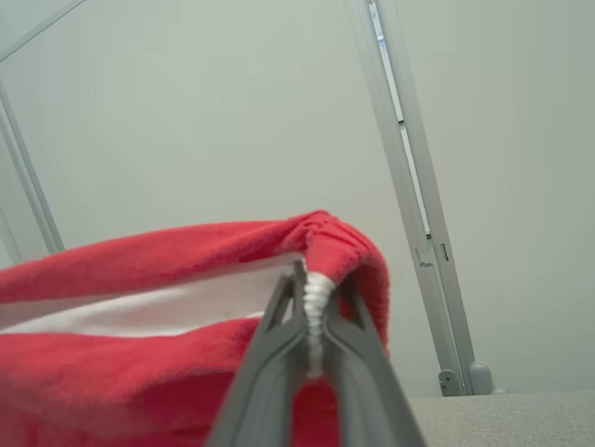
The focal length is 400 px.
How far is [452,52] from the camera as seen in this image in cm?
69.5

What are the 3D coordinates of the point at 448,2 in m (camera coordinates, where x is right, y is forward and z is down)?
(0.256, 0.682, -0.373)

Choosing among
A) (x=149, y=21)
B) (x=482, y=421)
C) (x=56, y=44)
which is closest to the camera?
(x=482, y=421)

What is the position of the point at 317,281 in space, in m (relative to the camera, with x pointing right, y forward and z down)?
(0.005, 0.091, 0.013)

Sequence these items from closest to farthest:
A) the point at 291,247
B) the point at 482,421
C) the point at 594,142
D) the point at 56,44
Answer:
the point at 291,247 → the point at 482,421 → the point at 594,142 → the point at 56,44

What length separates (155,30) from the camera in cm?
88.2

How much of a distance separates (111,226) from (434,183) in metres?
0.81

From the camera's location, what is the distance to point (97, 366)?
126 mm

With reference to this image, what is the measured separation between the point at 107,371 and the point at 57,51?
3.682 feet

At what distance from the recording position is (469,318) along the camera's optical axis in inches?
30.40

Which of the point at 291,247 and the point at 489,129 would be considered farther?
the point at 489,129

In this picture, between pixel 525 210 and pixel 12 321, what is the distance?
75.2 centimetres

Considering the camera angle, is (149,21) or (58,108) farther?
(58,108)

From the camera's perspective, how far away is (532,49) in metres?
0.65

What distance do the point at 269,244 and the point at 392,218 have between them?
702 millimetres

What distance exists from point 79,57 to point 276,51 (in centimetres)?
51.7

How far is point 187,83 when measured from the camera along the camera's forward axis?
2.892 feet

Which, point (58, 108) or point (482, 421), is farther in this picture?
point (58, 108)

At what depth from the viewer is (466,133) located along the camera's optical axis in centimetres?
71.2

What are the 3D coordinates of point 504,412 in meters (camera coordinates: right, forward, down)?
(0.243, 0.453, 0.222)

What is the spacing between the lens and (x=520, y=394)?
0.48 meters

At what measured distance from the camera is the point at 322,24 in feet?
2.48

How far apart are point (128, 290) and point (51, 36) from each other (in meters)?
1.13
